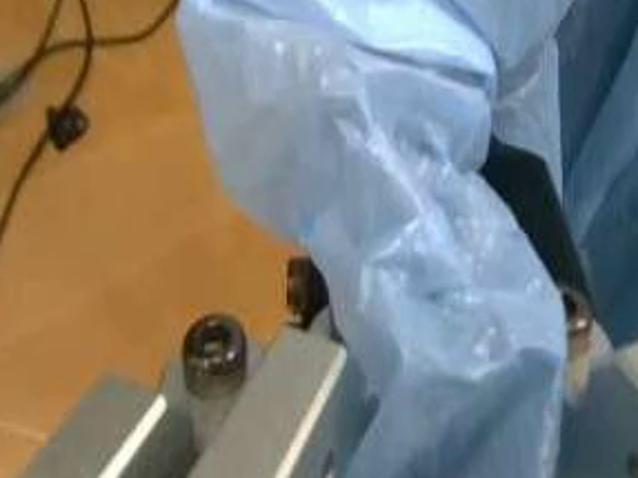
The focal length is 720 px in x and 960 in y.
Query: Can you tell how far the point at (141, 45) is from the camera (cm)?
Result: 100.9 centimetres
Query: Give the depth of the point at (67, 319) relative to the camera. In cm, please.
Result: 82.9 centimetres
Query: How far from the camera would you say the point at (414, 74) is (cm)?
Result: 9.0 centimetres
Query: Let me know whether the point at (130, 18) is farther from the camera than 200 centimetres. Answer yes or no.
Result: no
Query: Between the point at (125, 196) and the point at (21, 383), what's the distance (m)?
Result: 0.204 metres
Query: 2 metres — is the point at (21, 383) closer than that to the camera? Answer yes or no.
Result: yes
